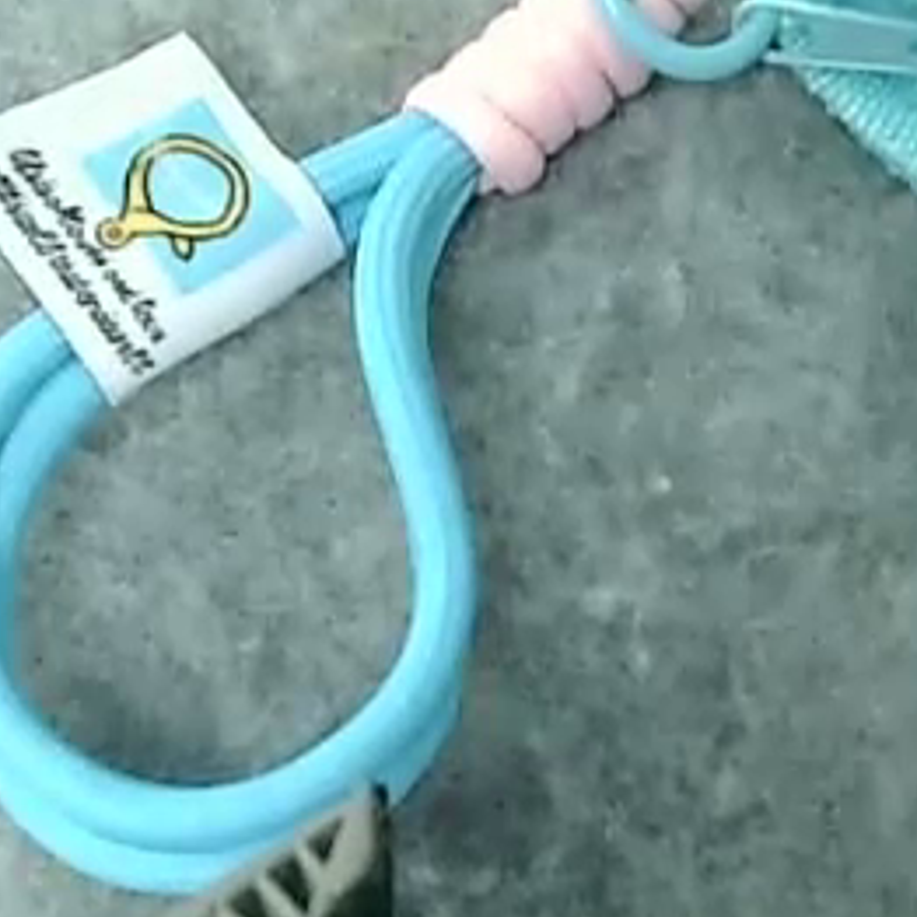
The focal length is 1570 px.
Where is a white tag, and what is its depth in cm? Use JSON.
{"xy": [134, 194], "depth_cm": 16.6}
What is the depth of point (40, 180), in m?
0.166
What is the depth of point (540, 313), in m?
0.166
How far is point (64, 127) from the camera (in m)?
0.168
